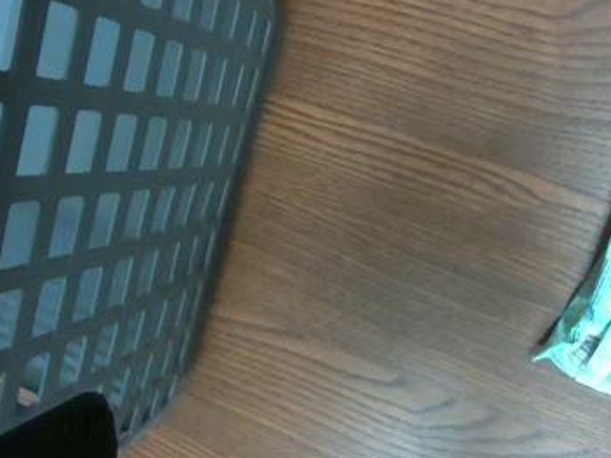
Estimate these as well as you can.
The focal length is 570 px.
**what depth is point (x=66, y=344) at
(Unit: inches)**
11.3 in

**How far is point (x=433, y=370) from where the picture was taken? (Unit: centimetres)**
38.7 cm

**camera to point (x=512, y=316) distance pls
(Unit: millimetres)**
361 mm

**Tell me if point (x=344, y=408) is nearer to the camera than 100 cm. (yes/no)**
yes

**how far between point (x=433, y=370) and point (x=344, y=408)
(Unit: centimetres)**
7.5 cm

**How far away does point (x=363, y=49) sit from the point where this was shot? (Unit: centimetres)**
38.4 cm

